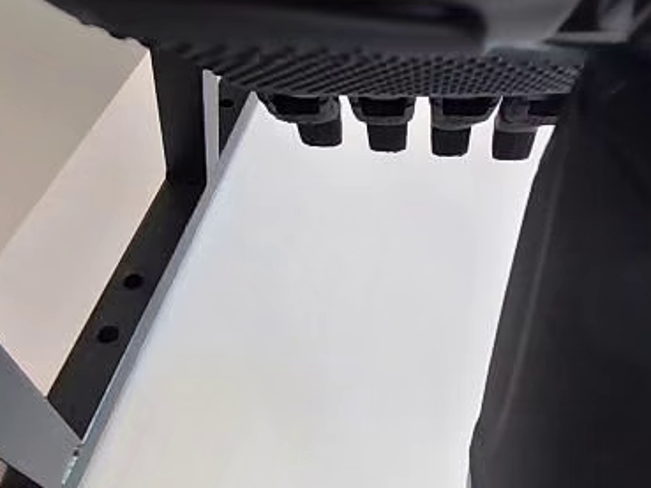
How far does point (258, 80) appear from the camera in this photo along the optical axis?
3.09 inches

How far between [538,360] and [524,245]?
0.015 meters

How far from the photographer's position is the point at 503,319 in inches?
2.55

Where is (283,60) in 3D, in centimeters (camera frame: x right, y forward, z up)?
(-0.5, 6.6, 2.3)

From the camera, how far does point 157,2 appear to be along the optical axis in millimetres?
56

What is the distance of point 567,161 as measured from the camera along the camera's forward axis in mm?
55

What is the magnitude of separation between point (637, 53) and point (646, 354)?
0.100ft

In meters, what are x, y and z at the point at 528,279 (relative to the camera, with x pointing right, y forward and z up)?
(0.024, 0.059, -0.004)

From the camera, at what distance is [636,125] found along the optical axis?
0.048 metres

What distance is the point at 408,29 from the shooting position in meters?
0.054

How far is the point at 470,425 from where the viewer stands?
309 millimetres

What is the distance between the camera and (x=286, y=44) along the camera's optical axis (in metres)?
0.061

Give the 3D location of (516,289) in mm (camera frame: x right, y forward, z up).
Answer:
(24, 63, -6)

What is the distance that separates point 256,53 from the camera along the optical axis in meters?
0.065

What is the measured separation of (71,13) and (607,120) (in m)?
0.060
